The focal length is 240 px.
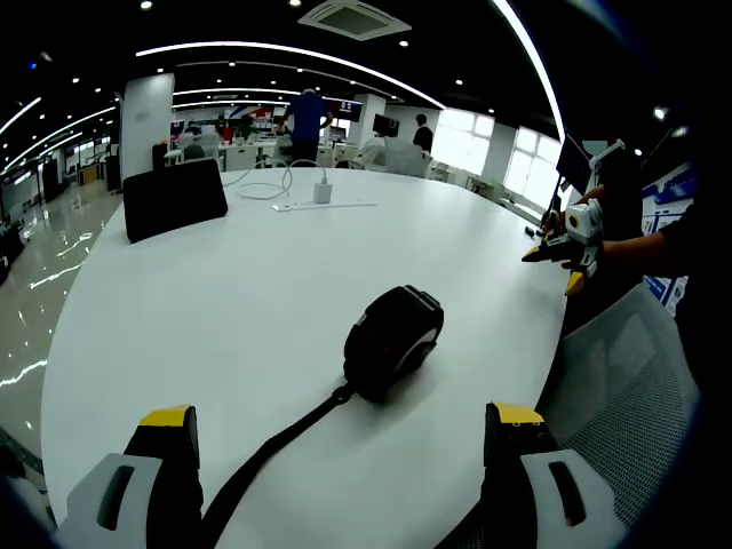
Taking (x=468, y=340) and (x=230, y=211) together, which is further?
(x=230, y=211)

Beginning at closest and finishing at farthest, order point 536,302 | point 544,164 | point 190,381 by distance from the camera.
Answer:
1. point 190,381
2. point 536,302
3. point 544,164

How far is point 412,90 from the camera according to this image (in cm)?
398.0

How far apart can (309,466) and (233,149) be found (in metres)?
3.395

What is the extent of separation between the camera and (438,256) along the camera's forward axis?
459 millimetres

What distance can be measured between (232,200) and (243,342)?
463 millimetres

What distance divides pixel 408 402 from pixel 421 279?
0.218 meters

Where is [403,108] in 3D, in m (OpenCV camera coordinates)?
(1.368, -5.051, 5.323)

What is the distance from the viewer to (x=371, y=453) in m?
0.156

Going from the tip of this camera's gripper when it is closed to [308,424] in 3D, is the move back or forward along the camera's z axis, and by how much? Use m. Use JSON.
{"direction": "forward", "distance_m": 0.050}

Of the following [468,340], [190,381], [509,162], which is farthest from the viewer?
[509,162]

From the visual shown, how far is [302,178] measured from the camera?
81.4 centimetres

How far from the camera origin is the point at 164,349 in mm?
183

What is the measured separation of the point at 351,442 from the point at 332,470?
0.095 feet

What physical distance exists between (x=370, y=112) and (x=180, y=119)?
15.736 ft

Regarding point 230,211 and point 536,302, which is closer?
point 536,302

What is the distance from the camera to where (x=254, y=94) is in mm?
4128

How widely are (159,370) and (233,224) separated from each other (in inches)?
12.95

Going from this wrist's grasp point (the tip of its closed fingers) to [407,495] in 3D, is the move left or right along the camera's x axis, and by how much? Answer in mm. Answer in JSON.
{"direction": "right", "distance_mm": 36}

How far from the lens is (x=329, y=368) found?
0.705 ft

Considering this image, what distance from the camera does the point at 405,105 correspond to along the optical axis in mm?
5240

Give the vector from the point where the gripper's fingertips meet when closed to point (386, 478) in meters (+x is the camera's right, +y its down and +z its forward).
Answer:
(0.020, 0.082, 0.023)

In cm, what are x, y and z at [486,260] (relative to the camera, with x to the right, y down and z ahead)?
(31.1, -6.8, 50.9)

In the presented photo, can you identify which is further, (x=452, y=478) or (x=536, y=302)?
(x=536, y=302)

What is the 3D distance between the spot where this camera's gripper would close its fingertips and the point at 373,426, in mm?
81

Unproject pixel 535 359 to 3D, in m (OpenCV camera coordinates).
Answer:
(0.256, 0.100, 0.263)

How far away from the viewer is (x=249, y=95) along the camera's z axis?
4126mm
